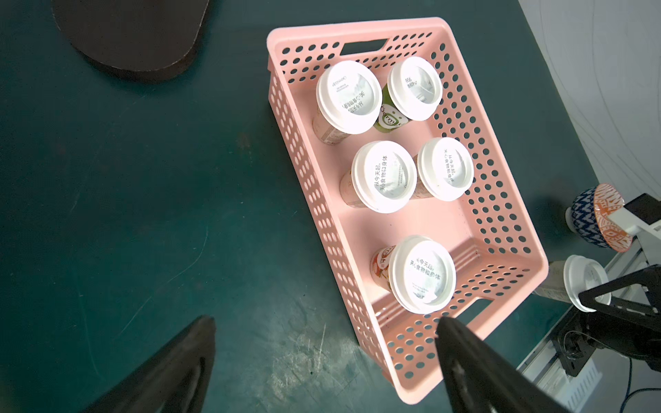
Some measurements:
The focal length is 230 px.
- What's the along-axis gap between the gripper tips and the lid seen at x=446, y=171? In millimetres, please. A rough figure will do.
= 192
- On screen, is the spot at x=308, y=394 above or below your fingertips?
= below
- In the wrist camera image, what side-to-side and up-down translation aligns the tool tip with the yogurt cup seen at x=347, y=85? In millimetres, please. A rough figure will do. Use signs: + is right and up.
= [21, 79]
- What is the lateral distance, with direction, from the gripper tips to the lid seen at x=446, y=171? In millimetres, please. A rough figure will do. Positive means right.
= 139
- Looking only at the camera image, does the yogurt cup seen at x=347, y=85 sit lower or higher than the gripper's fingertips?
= higher
